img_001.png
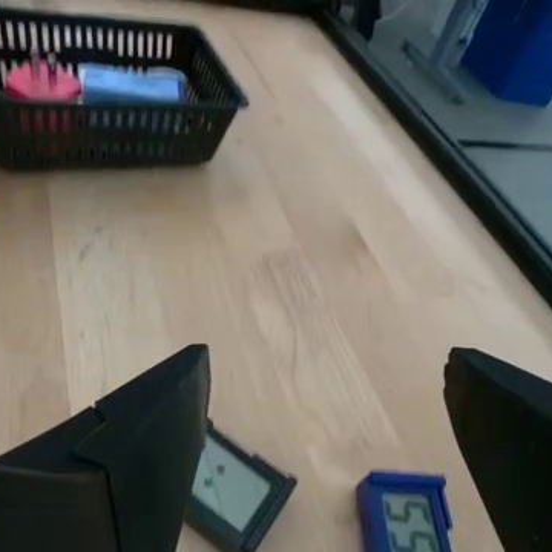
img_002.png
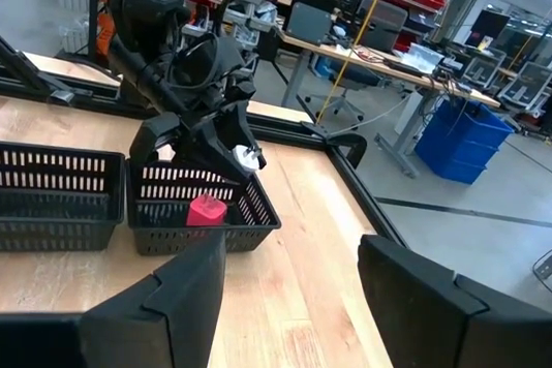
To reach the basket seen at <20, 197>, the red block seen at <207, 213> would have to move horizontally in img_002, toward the left.
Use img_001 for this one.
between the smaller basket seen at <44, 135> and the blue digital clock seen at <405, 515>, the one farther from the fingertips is the smaller basket.
